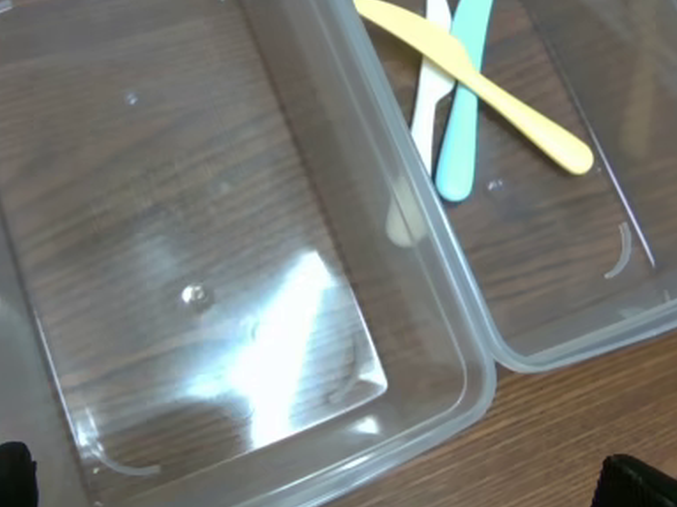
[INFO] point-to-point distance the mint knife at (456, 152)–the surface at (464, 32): 3.3 inches
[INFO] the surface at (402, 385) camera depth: 11.9 inches
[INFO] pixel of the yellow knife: (476, 82)
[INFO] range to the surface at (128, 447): 10.9 inches
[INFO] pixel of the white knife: (425, 101)
